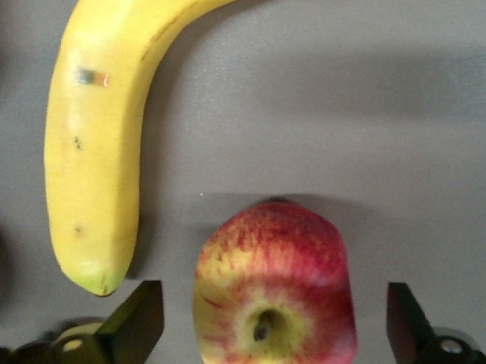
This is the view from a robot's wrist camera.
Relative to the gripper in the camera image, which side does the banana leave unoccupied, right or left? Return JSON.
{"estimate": "right"}
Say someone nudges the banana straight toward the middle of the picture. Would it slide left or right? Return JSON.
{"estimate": "right"}
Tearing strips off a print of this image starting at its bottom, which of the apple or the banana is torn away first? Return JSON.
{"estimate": "the apple"}
